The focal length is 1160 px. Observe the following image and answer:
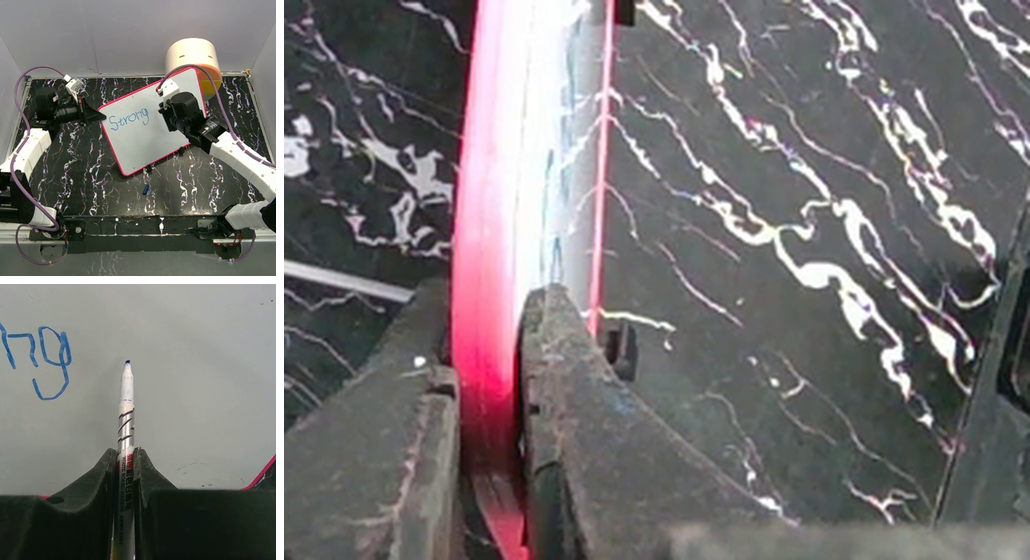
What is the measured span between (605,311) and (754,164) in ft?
0.415

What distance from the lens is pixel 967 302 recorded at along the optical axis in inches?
24.15

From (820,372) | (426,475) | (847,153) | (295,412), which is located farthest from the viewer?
(847,153)

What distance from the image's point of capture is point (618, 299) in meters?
0.458

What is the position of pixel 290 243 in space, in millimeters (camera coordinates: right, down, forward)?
(-122, -12, 373)

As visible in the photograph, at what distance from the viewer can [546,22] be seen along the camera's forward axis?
12.4 centimetres

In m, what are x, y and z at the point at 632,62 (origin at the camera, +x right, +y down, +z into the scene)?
(-0.012, -0.096, 0.506)

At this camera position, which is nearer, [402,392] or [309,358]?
[402,392]

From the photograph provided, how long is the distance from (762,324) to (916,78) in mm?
216

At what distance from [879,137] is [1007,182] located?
0.356 ft

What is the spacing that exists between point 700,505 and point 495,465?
0.125 ft

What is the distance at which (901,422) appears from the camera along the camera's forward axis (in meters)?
0.549

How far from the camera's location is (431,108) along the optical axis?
0.427 meters

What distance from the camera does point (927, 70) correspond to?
66.2cm

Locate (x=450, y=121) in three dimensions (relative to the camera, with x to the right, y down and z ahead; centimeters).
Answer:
(-7.9, -6.1, 43.2)

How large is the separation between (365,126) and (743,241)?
18.6cm

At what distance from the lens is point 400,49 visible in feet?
1.394

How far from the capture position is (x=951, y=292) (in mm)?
606

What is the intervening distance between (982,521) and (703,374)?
0.570 ft

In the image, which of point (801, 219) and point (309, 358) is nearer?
point (309, 358)

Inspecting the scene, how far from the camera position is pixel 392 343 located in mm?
115

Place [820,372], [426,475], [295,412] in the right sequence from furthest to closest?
1. [820,372]
2. [295,412]
3. [426,475]
